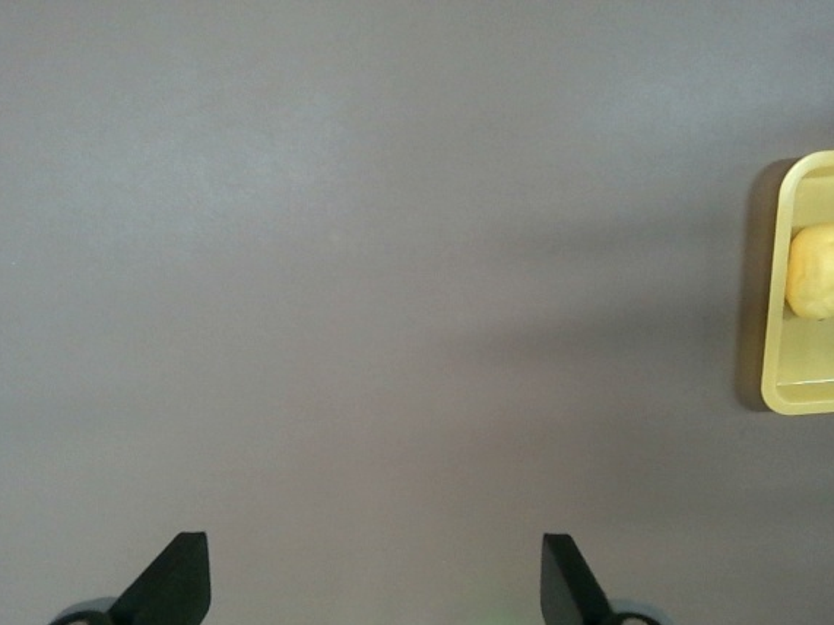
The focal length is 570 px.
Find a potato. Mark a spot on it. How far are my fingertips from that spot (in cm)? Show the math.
Where the fingertips would meet: at (376, 570), depth: about 16.4 cm
Potato: at (827, 262), depth: about 53.3 cm
Forward = object depth - fingertip depth = 53.3 - 16.4 = 36.9 cm
Right of the fingertips: about 40.5 cm
Down from the fingertips: about -15.2 cm
Straight-line distance = sqrt(forward^2 + right^2 + down^2) = sqrt(36.9^2 + 40.5^2 + (-15.2)^2) = 56.9 cm
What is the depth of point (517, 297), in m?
0.58
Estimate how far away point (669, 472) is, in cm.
63.0
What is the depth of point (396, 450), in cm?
62.7
